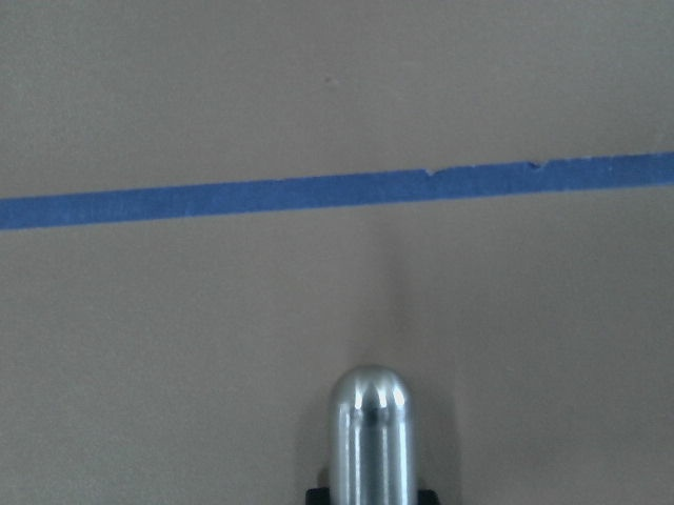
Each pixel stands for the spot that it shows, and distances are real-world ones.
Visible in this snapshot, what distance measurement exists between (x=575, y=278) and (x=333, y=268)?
7.5 cm

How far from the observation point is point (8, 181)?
0.509 ft

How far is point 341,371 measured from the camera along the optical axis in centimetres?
15.4

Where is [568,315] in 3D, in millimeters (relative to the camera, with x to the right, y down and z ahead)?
(71, 18, 151)

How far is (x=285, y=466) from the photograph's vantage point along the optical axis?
156 millimetres

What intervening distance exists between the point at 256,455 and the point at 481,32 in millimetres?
149

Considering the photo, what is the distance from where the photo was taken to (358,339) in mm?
154

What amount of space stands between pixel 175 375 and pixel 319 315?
5.0 centimetres

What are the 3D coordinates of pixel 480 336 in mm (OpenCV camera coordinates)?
(44, 25, 152)

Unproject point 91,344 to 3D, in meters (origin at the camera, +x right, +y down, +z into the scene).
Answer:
(-0.079, 0.029, 0.156)

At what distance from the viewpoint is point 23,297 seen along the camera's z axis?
157 millimetres

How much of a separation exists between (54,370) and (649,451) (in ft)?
0.623

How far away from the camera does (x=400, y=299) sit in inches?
6.01

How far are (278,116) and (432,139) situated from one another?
0.048 metres

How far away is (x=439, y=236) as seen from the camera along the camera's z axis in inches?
5.97

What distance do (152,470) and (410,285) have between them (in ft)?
0.334

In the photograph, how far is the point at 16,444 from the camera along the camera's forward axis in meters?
0.158

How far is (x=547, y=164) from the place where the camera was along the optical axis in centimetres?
15.0
